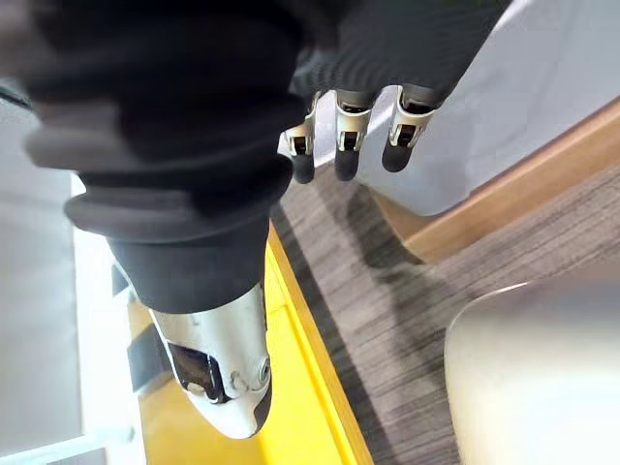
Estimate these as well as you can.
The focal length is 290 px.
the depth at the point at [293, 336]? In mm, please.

Its depth is about 477 mm.

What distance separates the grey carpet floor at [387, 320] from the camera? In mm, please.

It's 606 mm away.

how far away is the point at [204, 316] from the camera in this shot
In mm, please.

That's 72 mm.

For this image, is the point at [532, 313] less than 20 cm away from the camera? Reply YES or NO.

YES

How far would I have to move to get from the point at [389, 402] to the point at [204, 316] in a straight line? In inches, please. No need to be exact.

About 24 in, straight-line.

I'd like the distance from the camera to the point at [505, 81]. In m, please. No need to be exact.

The point at [505, 81] sits about 0.22 m away.

